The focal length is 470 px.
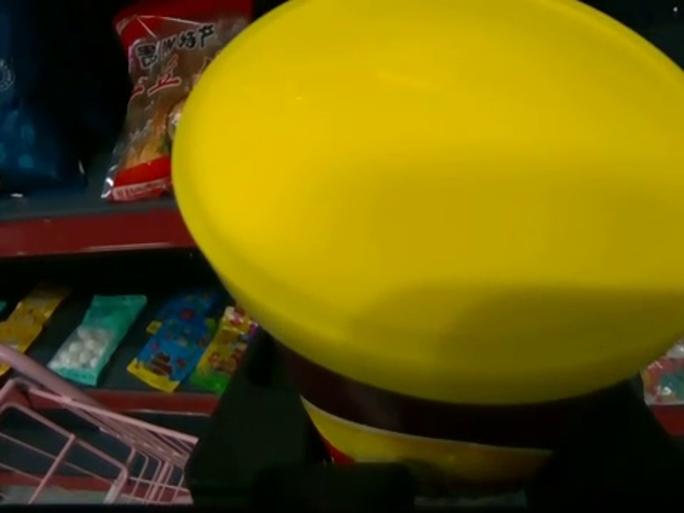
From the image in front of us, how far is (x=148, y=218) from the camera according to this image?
511 millimetres

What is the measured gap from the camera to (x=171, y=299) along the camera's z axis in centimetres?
96.9

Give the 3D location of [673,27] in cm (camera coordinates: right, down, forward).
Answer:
(39.5, -27.3, 51.8)

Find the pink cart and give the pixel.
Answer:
[49,442]

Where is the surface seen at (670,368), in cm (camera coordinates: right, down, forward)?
(46.9, 16.0, 61.1)

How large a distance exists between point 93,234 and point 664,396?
30.12 inches

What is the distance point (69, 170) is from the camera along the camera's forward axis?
2.060 feet

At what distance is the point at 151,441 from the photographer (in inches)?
23.55

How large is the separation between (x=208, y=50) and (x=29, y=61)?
0.887 feet

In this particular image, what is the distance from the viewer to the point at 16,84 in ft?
2.019

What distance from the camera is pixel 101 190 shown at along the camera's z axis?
599 mm

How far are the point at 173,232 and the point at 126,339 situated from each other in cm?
56.5

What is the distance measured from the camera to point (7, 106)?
618mm

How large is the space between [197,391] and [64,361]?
1.048ft

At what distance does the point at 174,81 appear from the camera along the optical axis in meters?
0.522
